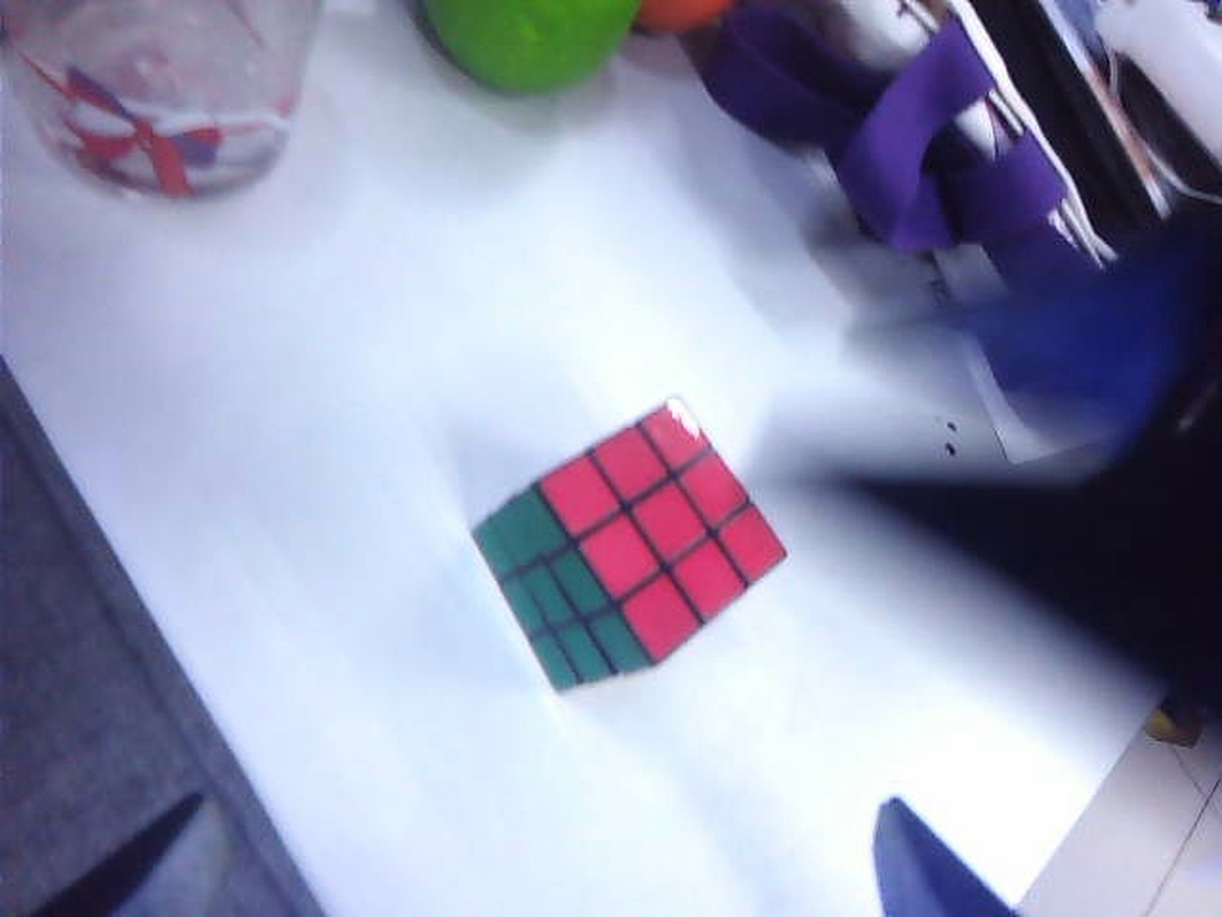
the cube at (631, 545) longest visible dimension: 7.7 centimetres
the cube at (631, 545) real width: 5.5 centimetres
